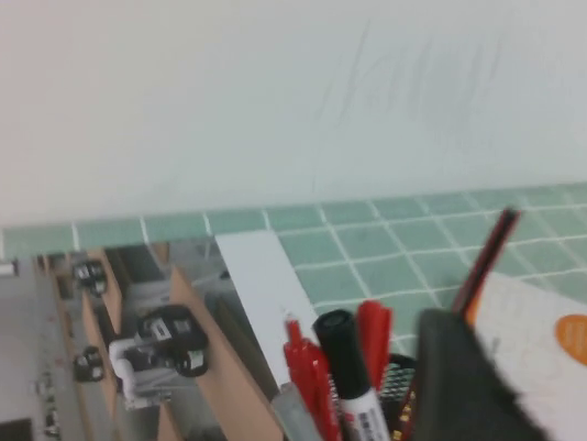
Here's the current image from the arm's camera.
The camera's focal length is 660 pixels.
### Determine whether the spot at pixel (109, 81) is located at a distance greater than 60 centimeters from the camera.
No

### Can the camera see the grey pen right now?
Yes

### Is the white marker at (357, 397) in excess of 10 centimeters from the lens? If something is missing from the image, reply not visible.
Yes

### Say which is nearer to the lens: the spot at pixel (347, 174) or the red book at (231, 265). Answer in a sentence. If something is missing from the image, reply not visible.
not visible

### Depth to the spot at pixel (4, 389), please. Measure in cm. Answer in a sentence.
The spot at pixel (4, 389) has a depth from the camera of 37.3 centimeters.

